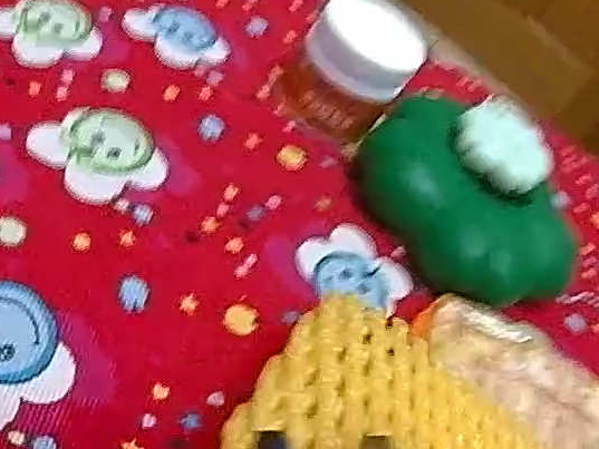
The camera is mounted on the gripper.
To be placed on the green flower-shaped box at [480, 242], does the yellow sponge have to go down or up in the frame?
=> Up.
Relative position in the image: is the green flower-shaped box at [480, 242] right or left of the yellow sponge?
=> Right.
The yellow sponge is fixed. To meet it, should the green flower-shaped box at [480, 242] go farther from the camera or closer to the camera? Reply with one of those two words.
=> Closer.
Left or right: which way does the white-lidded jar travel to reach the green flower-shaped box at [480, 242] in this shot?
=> Right.
